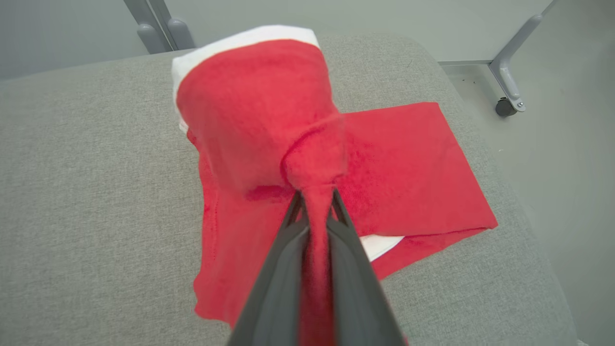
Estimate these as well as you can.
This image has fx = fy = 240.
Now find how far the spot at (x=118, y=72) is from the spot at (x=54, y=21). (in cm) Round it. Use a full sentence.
A string stretched from the spot at (x=54, y=21) to the spot at (x=118, y=72) would measure 36 cm.
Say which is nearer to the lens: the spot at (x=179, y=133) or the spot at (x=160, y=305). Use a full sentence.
For the spot at (x=179, y=133) versus the spot at (x=160, y=305), closer to the camera is the spot at (x=160, y=305).
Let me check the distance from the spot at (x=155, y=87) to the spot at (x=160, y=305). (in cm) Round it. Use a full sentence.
The estimated distance from the spot at (x=160, y=305) to the spot at (x=155, y=87) is 24 cm.
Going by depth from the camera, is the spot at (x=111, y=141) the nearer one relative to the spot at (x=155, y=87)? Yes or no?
yes
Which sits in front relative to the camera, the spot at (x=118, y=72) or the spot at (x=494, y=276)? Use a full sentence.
Of the two, the spot at (x=118, y=72) and the spot at (x=494, y=276), the one nearest the camera is the spot at (x=494, y=276).
